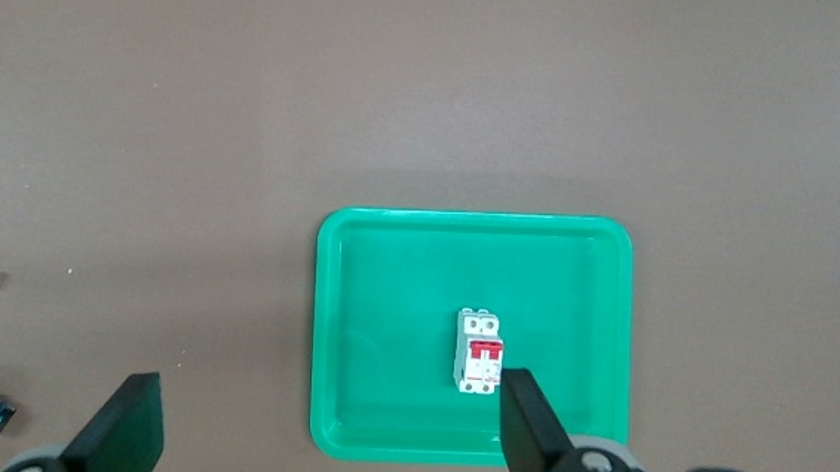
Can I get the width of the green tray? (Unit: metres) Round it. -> ~0.33 meters
